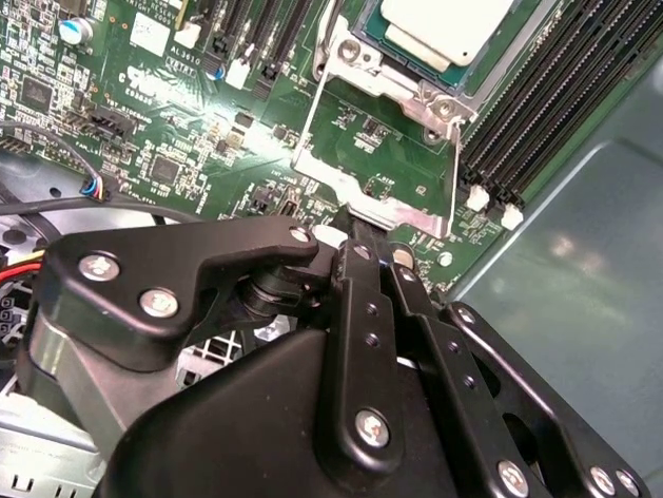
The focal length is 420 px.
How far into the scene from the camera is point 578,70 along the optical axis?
6.72 inches

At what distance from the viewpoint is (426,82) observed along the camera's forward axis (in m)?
0.171

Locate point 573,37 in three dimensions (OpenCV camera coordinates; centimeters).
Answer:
(9.6, -8.4, 16.4)

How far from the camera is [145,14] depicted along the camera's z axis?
6.24 inches

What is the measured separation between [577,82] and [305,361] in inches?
6.67

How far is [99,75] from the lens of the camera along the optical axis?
0.559 feet

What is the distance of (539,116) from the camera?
0.181 meters

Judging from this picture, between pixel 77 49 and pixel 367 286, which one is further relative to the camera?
pixel 77 49

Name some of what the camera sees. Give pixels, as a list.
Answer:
- cpu cover [331,171]

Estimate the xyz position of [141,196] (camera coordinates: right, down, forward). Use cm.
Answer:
(-9.2, -2.5, 20.1)

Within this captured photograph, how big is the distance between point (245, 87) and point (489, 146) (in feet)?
0.361

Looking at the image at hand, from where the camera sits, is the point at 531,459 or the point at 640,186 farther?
the point at 640,186

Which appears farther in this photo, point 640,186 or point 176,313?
point 640,186

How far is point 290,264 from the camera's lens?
11.0 cm

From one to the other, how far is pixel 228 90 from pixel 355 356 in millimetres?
139

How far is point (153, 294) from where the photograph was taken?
71 mm

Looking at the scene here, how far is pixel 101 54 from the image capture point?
0.166m

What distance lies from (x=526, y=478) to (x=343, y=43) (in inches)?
5.97
